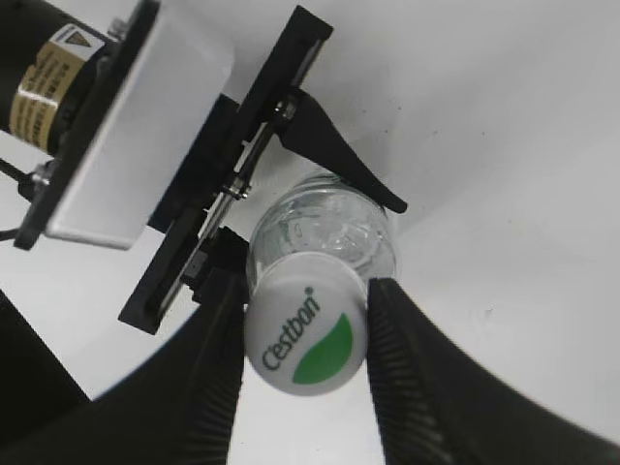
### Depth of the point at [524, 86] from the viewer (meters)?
0.269 meters or so.

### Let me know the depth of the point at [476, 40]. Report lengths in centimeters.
26.7 centimeters from the camera.

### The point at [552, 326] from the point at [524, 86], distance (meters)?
Just about 0.143 meters.

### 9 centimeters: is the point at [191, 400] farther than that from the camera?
No.

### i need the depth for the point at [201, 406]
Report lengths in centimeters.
7.7 centimeters.

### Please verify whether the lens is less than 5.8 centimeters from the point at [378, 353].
No.

